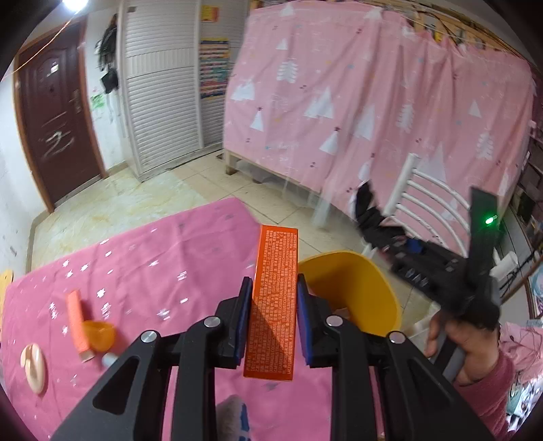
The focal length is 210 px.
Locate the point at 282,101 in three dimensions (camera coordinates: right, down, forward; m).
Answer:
(0.061, -0.851, 1.173)

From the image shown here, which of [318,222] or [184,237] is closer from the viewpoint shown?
[184,237]

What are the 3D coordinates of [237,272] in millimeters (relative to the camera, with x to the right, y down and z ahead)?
(-43, 50, 251)

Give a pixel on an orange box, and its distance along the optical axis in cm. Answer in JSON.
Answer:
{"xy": [273, 299], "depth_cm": 10.1}

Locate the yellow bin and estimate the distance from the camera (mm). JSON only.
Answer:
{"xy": [360, 288], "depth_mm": 457}

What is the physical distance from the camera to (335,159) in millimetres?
1118

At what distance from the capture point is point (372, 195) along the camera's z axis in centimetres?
22.9

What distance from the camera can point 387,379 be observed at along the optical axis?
0.168 feet

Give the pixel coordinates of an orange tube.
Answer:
(78, 326)

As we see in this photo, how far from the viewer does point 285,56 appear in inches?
39.41

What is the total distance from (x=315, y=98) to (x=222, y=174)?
109.3 centimetres

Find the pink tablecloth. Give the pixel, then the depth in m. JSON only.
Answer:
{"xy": [143, 271], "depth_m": 0.235}

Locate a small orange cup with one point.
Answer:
(99, 334)

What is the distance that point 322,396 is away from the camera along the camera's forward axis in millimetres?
151

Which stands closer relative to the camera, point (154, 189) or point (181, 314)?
point (181, 314)

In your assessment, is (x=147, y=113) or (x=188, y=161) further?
(x=188, y=161)

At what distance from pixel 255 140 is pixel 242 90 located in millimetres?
414

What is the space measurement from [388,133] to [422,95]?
0.31 m

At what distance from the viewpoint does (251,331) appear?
0.09 m

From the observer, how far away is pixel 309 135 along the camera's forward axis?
1171mm

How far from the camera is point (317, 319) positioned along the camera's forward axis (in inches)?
3.13

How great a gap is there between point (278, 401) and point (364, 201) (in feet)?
0.78
